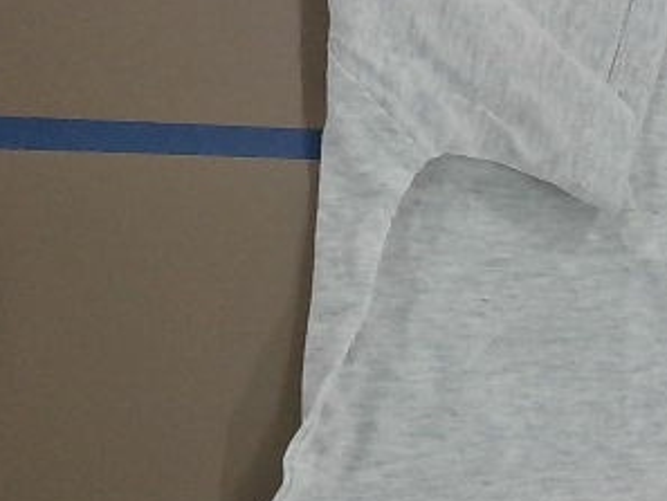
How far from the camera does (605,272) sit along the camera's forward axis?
0.348 meters

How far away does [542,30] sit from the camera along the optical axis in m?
0.356

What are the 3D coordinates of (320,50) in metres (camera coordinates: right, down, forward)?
(-0.004, -0.066, 0.339)

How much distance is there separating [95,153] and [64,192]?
1.5 centimetres

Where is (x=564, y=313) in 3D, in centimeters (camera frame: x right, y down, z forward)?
(7.6, 2.0, 34.1)

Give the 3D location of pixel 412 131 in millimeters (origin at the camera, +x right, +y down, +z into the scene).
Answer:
(25, -38, 334)

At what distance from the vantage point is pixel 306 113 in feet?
1.095

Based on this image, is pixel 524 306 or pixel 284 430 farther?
pixel 524 306

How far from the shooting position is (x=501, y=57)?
349mm

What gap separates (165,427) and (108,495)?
0.023m

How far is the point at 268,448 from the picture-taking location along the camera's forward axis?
312 mm

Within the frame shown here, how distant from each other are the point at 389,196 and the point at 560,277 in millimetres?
64

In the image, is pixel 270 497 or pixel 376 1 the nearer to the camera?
pixel 270 497

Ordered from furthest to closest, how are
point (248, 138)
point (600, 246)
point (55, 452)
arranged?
1. point (600, 246)
2. point (248, 138)
3. point (55, 452)

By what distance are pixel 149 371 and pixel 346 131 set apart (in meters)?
0.095

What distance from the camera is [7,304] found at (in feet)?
0.983

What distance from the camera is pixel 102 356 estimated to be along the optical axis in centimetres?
30.4

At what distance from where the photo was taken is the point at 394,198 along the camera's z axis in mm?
330

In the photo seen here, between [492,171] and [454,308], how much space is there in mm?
49

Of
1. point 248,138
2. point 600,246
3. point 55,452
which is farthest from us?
point 600,246

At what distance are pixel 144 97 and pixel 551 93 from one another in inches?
5.36

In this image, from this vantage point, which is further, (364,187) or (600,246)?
(600,246)

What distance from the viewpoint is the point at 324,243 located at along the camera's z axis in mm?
324
